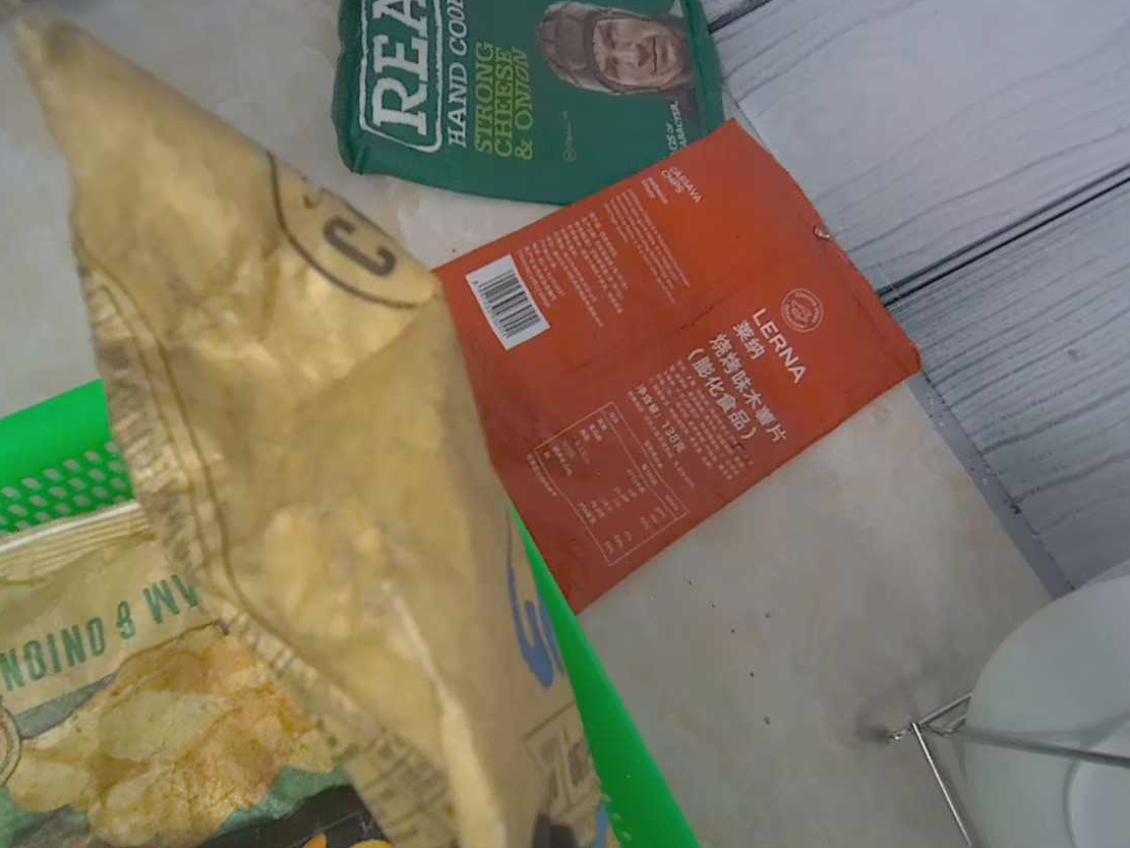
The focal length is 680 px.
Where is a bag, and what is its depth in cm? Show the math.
Location: (530, 58)
Endpoints: (340, 32), (721, 107)
Span in the image = sqrt((721 - 340)^2 + (107 - 32)^2) = 388 px
Actual span ≈ 25.1 cm
Distance = focal length * actual span / span in the image = 680 * 25.1 / 388 = 44.0 cm
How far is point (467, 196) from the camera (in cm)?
41.6
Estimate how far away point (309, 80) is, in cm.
42.2
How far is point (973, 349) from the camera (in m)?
0.43
